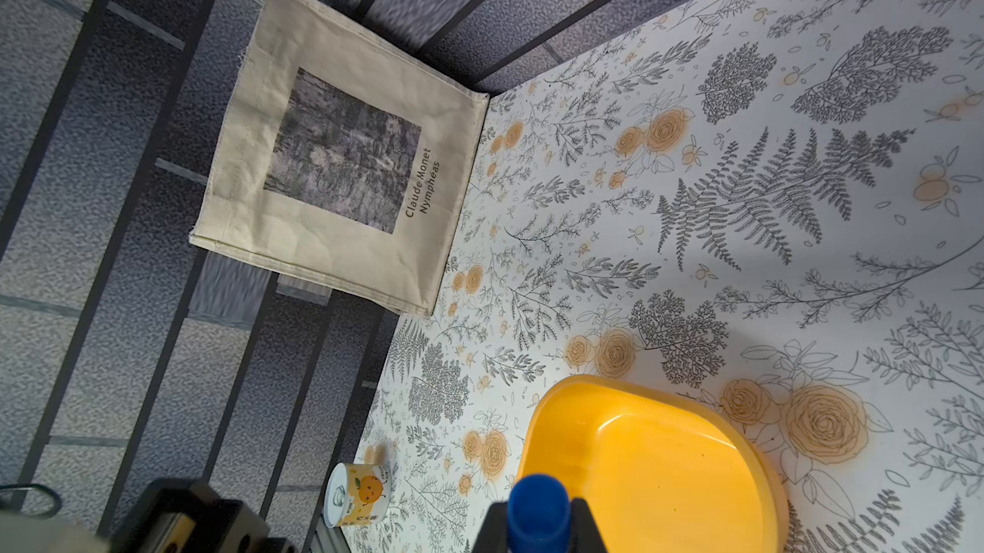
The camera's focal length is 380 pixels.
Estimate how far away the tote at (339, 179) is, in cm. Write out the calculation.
Physical span ≈ 35.0 cm
Edges: (306, 280), (385, 41)
Apparent span = √((385 - 306)² + (280 - 41)²) = 252 px
Distance from the camera = focal length × physical span / apparent span = 380 × 35.0 / 252 = 52.8 cm
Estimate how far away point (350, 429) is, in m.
0.710
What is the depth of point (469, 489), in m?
0.412
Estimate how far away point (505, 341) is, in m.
0.435
